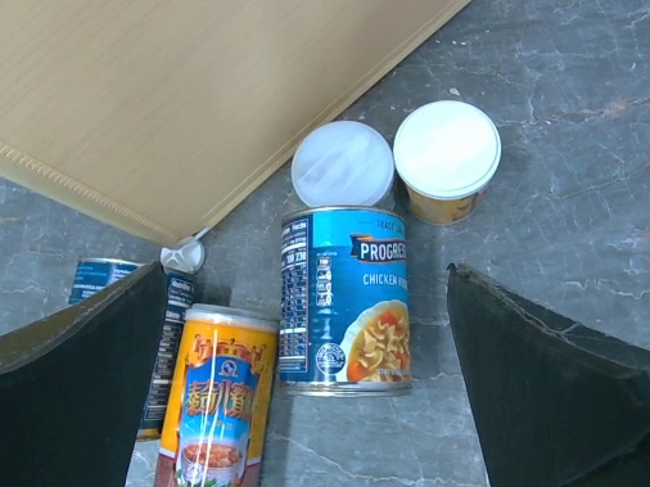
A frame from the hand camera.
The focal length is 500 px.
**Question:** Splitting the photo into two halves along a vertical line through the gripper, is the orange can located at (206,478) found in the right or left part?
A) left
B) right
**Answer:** A

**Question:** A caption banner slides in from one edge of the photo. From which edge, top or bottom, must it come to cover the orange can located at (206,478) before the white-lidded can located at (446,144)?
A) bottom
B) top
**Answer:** A

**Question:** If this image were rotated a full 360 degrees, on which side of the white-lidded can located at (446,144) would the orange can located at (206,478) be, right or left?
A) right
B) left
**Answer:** B

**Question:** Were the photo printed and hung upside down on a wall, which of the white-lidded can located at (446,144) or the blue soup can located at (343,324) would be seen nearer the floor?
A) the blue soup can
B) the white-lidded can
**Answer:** B

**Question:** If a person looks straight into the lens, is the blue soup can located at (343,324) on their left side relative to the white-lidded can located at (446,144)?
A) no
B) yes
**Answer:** A

